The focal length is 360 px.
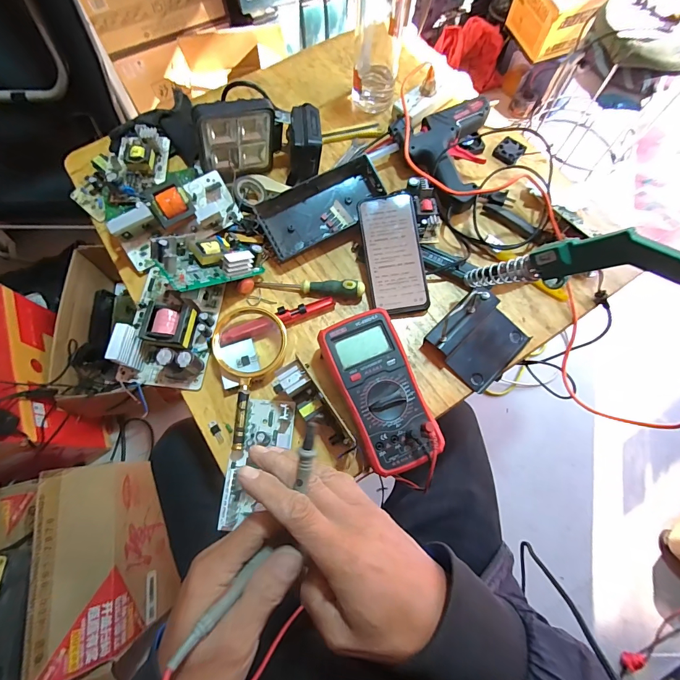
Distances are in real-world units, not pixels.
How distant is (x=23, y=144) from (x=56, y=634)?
44.13 inches

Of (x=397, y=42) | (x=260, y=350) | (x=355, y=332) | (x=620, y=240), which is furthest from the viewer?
(x=397, y=42)

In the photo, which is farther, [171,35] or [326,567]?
[171,35]

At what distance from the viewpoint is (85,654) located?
55.6 centimetres

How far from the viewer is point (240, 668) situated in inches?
8.78

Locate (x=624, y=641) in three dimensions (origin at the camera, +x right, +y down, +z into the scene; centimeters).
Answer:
(64.9, 68.7, 81.5)

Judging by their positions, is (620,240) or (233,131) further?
(233,131)

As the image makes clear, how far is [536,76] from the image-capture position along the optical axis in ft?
3.995

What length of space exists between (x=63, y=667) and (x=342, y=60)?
1083 mm

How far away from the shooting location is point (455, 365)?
1.519 feet

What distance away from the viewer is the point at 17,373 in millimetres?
751

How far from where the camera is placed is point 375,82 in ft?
1.970

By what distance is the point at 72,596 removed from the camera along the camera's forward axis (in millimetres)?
564

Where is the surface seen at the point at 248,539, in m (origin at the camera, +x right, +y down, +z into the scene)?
(-0.065, 0.141, 0.253)

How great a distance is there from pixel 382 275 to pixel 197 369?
0.271 m

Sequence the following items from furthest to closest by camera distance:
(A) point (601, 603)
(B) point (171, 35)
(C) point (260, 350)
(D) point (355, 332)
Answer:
(B) point (171, 35)
(A) point (601, 603)
(C) point (260, 350)
(D) point (355, 332)

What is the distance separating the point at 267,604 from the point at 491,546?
41.0 centimetres

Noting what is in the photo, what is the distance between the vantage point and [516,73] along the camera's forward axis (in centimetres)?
126.2

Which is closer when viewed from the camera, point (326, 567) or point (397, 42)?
point (326, 567)

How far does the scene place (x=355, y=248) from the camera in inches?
20.47

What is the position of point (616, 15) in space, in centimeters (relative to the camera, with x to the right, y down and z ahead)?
(67.7, -79.3, 87.5)

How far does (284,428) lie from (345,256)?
0.837 feet

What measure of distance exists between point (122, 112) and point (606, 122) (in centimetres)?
143.4
